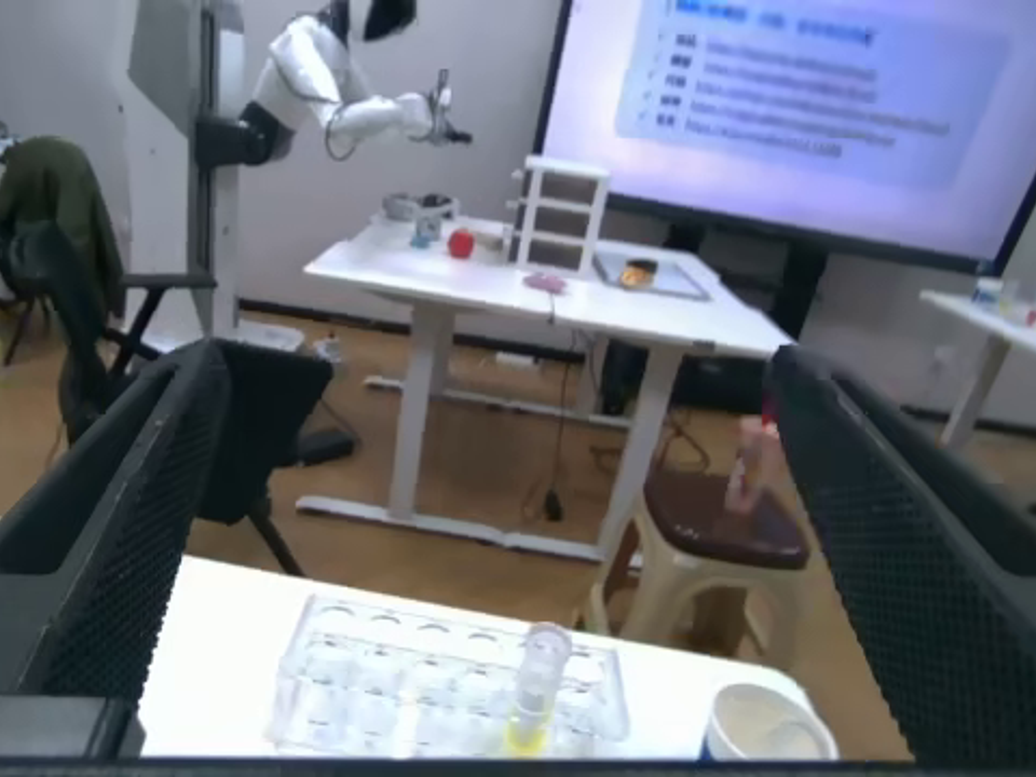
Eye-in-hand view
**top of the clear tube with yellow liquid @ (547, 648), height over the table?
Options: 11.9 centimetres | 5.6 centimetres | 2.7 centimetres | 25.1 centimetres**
11.9 centimetres

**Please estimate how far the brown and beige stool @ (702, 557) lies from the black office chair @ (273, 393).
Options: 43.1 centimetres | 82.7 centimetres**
82.7 centimetres

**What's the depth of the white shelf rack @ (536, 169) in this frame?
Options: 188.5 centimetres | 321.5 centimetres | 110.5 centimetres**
188.5 centimetres

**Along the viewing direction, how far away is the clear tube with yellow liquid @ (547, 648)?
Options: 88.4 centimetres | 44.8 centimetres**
44.8 centimetres

